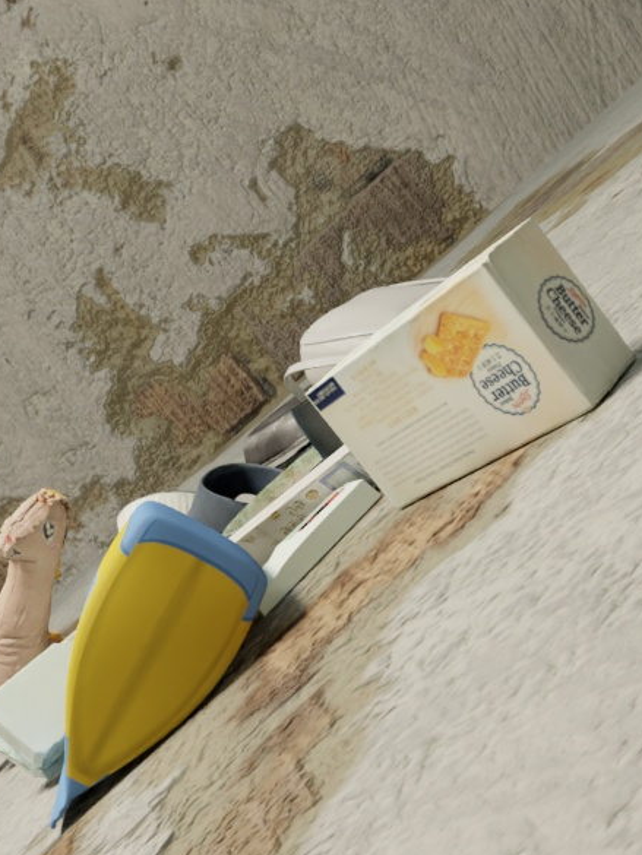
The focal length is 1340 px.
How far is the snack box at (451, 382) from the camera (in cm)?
83.5
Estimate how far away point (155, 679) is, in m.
0.85
